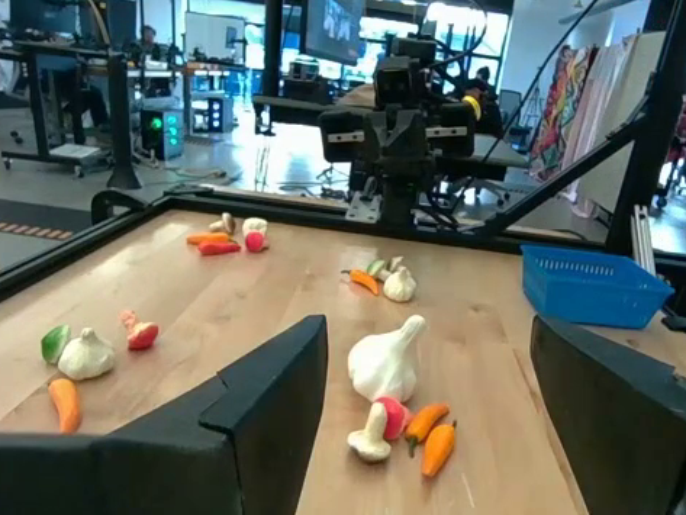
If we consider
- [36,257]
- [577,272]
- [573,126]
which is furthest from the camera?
[573,126]

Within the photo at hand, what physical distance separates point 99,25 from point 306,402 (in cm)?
450.7

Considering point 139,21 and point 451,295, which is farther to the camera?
point 139,21

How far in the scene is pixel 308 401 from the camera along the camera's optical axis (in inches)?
3.53

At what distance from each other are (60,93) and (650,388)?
4802 millimetres

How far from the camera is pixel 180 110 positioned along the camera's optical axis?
4.569 meters

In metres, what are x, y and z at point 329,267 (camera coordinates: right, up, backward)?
(-0.015, -0.013, -0.615)

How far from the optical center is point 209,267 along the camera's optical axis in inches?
22.92

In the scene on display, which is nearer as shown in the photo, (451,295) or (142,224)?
(451,295)

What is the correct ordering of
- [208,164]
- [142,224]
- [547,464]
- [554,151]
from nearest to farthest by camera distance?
[547,464] < [142,224] < [554,151] < [208,164]

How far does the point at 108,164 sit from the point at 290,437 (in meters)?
4.679

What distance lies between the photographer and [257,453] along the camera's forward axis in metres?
0.068

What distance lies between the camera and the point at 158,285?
529 millimetres

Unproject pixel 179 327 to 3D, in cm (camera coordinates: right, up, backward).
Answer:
(-15.1, -6.5, -45.1)

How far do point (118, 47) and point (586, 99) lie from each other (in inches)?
138.03

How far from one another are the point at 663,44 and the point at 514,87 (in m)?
3.434

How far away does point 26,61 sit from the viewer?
3.732 metres

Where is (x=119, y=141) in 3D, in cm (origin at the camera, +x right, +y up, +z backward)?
(-168.9, 88.3, -375.6)

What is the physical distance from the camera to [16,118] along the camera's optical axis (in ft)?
15.754

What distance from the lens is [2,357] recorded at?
0.388 meters

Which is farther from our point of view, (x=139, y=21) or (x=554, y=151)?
(x=139, y=21)

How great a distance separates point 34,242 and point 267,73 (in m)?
1.977

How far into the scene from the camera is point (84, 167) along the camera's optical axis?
405.2cm
